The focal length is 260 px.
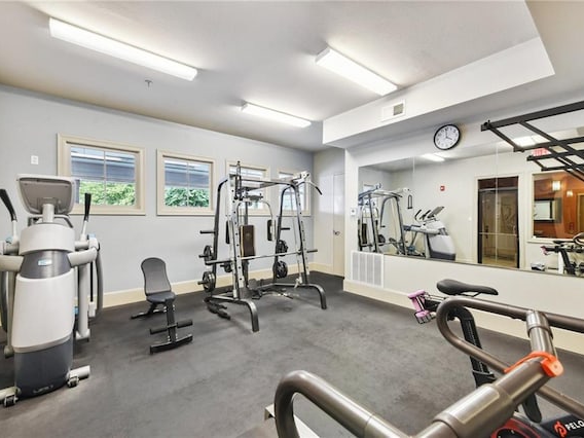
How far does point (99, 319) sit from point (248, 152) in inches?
154

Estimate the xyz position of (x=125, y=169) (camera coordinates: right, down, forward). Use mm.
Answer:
(-2774, -832, 4447)

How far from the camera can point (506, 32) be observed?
2429 mm

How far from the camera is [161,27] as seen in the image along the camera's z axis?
2419 mm

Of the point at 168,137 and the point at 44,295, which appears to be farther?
the point at 168,137

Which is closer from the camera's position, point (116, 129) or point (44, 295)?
point (44, 295)

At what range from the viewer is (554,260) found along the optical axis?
2962mm

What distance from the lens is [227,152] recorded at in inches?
216

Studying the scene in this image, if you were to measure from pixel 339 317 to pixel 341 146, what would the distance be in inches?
121

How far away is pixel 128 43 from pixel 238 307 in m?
3.57

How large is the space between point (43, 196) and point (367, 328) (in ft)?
12.1

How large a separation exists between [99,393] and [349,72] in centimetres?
390

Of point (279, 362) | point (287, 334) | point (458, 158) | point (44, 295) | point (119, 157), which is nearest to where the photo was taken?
point (44, 295)

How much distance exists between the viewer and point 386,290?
442cm

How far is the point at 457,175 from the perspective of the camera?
3.75 m

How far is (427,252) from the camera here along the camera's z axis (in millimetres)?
4091

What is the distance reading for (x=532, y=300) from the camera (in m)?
2.99

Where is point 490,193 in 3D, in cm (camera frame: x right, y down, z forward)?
(261, -33, 345)

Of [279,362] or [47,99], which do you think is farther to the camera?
[47,99]

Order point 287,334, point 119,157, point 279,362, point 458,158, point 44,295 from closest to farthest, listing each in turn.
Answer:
point 44,295 → point 279,362 → point 287,334 → point 458,158 → point 119,157

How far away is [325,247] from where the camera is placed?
6.71 metres

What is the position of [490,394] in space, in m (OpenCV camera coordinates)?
(0.32, 0.28, 0.42)

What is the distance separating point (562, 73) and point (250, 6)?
2.92m
